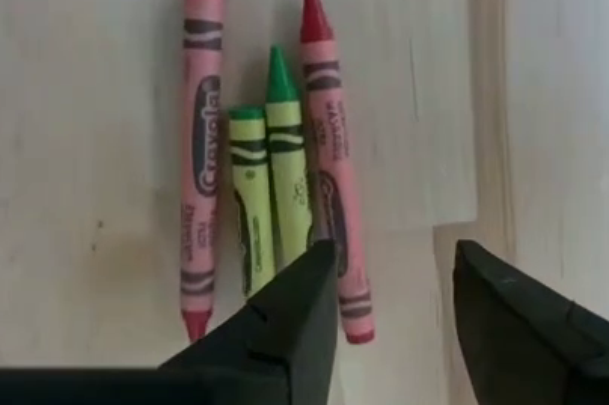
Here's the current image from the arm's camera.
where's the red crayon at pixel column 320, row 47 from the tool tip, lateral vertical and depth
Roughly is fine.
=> left: 0.02 metres, up: 0.05 metres and forward: 0.03 metres
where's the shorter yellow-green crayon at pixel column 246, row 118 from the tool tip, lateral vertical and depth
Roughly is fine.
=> left: 0.04 metres, up: 0.03 metres and forward: 0.02 metres
